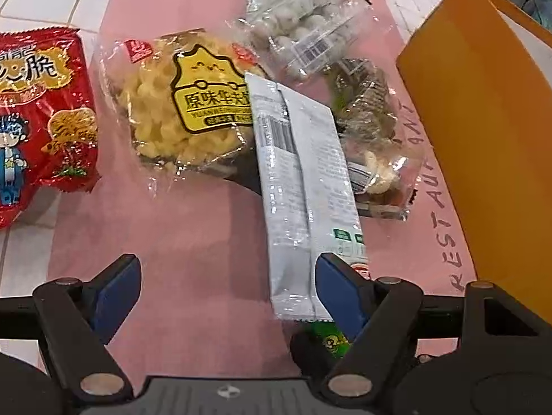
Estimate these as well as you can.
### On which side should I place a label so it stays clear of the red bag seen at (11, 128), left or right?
right

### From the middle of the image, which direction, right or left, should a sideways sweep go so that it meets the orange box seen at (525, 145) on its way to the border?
right

